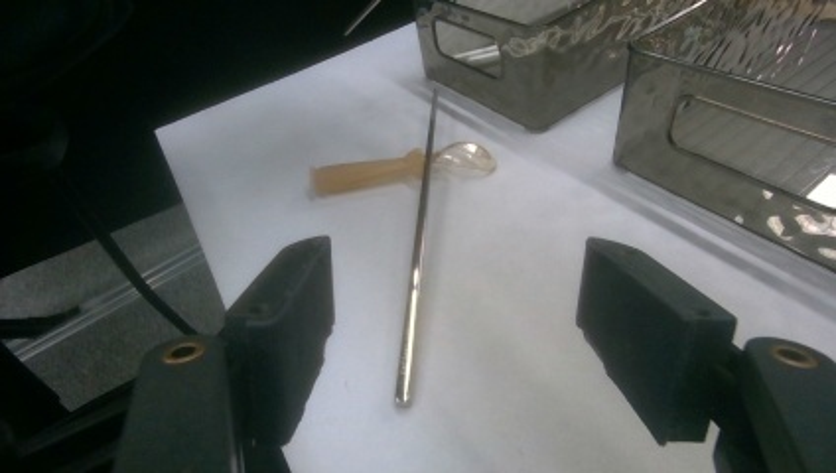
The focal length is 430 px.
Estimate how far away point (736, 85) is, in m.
0.185
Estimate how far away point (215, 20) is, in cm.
100.1
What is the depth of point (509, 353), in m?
0.198
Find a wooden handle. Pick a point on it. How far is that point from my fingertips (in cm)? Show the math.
Where the fingertips would meet: pixel (451, 262), depth ≈ 11.2 cm
Wooden handle: pixel (340, 178), depth ≈ 30.0 cm
Forward = object depth - fingertip depth = 30.0 - 11.2 = 18.8 cm
Right of the fingertips ≈ -6.3 cm
Down from the fingertips ≈ -4.8 cm
Straight-line distance = √(forward² + right² + down²) = √(18.8² + (-6.3)² + (-4.8)²) = 20.4 cm
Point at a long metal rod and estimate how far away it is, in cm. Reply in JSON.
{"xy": [407, 343], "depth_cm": 20.9}
